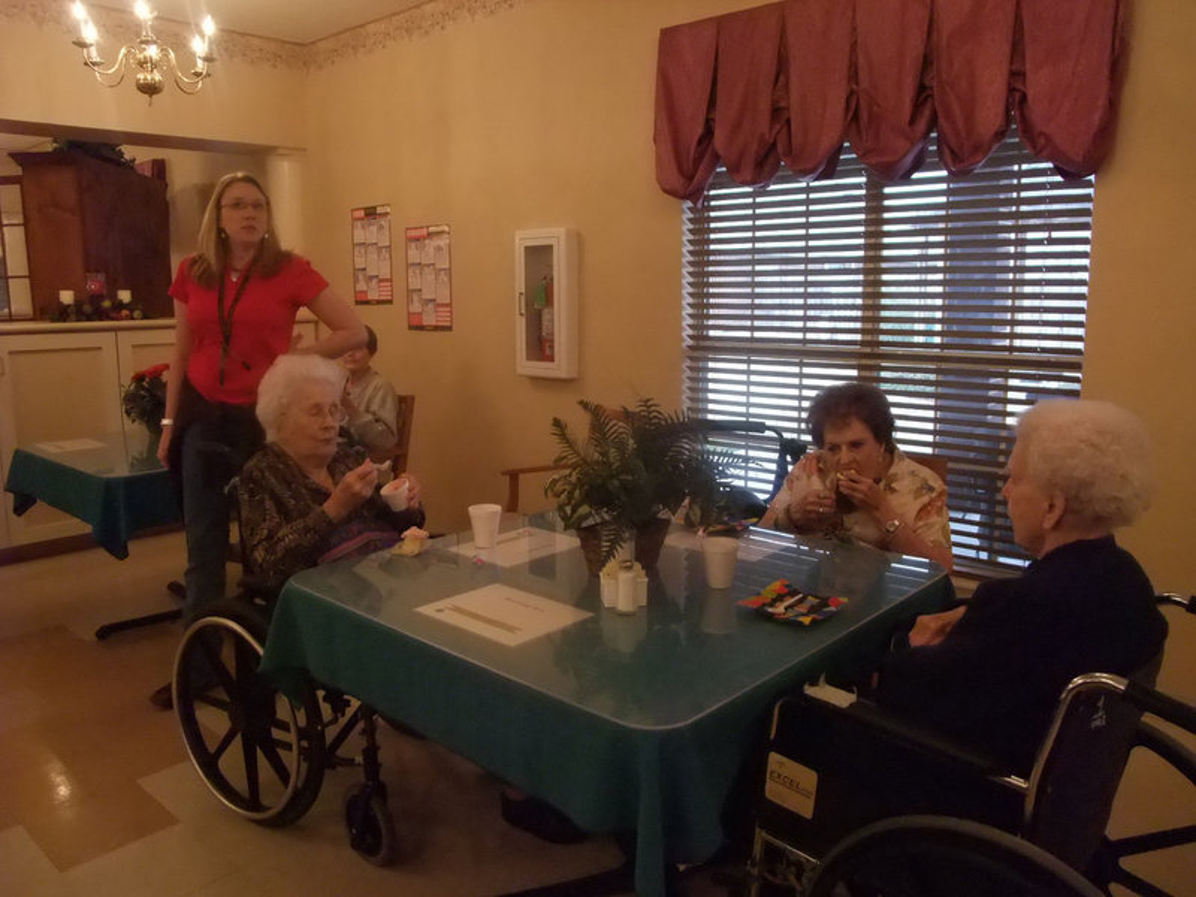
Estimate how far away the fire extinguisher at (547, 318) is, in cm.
410.9
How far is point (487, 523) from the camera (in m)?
2.096
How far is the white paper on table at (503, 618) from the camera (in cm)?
167.3
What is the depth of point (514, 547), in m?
2.141
